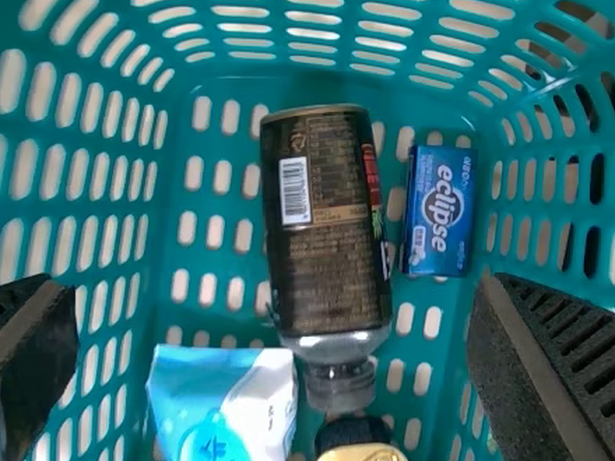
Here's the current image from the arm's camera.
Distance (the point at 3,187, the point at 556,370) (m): 0.188
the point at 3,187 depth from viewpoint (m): 0.194
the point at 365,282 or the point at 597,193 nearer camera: point at 597,193
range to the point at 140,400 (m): 0.343
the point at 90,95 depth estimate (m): 0.240
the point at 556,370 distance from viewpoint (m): 0.085
